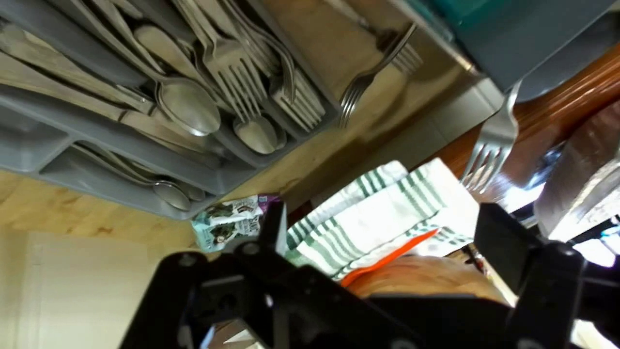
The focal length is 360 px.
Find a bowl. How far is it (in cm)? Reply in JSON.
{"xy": [431, 276], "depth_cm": 43.5}
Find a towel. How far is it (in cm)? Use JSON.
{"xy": [378, 214], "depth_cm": 40.7}
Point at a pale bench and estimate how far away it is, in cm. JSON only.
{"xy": [315, 39], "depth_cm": 36.9}
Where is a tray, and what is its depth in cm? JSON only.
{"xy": [227, 178], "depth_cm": 44.8}
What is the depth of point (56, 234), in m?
0.48
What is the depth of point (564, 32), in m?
0.26
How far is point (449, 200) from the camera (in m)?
0.40
